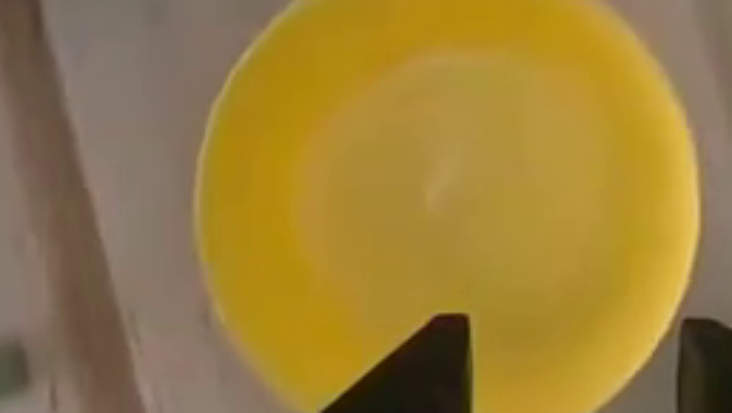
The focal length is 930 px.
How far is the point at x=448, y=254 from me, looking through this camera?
Estimated at 0.260 m.

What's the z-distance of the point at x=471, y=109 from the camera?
The point at x=471, y=109 sits about 0.257 m away.

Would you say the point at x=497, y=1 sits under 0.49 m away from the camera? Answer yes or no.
Yes.

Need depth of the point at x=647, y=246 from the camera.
The point at x=647, y=246 sits about 0.226 m away.

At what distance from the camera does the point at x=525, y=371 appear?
The point at x=525, y=371 sits about 0.234 m away.

